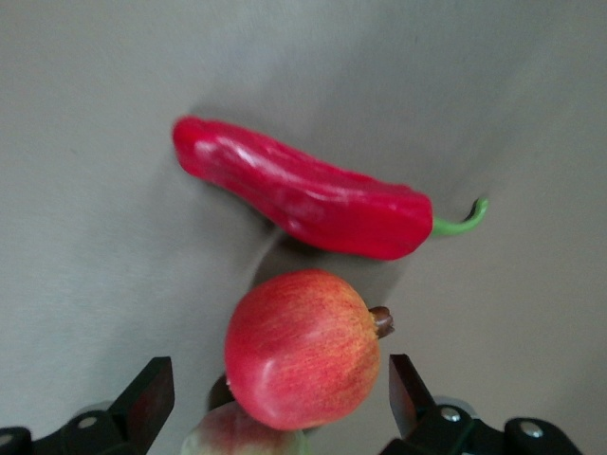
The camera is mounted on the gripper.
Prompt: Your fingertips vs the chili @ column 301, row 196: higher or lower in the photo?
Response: Lower.

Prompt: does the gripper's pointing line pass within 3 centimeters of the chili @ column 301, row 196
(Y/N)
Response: N.

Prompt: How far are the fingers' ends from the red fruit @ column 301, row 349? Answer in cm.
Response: 1.4

